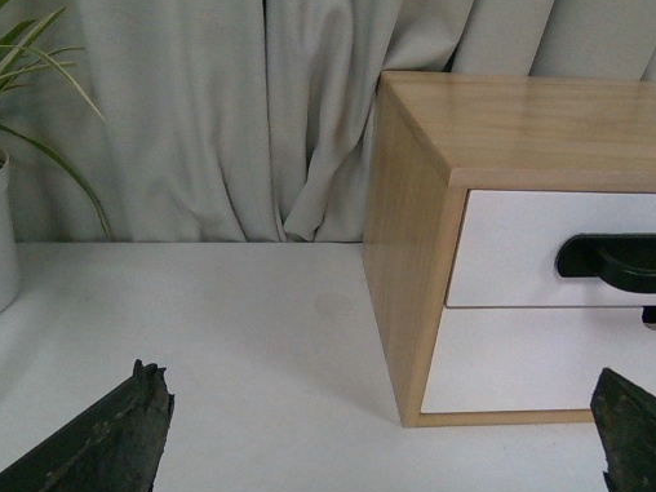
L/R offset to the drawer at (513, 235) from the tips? About 9.8 centimeters to the right, I think.
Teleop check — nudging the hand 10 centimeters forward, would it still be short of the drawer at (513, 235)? yes
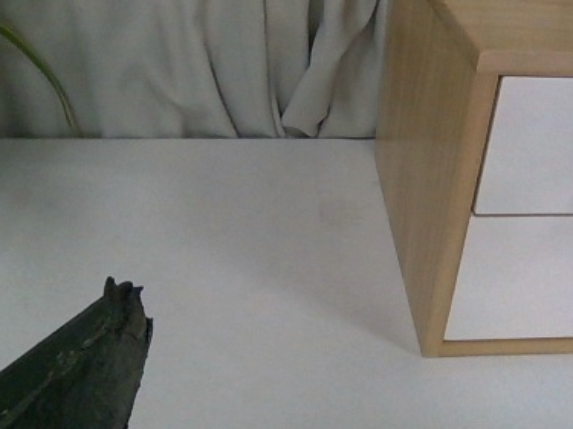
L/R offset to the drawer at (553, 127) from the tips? About 9.8 centimeters to the right, I think.
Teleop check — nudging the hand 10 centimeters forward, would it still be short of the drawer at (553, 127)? yes
